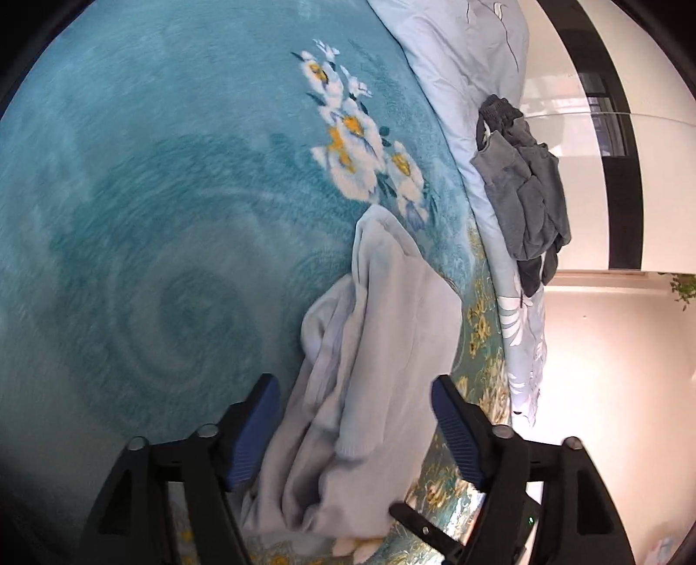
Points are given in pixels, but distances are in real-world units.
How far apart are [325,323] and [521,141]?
574 millimetres

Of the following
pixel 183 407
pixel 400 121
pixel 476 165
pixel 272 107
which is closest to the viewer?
pixel 183 407

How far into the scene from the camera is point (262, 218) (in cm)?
14.9

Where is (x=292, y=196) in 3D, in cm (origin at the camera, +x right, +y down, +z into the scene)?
(-4.0, -7.4, 16.6)

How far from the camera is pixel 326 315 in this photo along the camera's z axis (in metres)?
0.168

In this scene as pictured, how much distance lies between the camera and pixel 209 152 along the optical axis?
119mm

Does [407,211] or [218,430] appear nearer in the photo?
[218,430]

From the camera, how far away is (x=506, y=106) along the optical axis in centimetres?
38.4

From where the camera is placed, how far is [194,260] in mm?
119

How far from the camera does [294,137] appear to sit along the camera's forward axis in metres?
0.162

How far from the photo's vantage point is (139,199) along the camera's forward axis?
0.307 feet

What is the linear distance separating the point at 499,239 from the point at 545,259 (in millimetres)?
259

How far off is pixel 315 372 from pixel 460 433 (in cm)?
9.4

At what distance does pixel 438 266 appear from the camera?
0.309 m

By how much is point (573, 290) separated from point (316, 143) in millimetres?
3578

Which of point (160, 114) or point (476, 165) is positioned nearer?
point (160, 114)

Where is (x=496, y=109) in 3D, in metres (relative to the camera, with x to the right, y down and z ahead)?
(0.305, -0.414, 0.388)
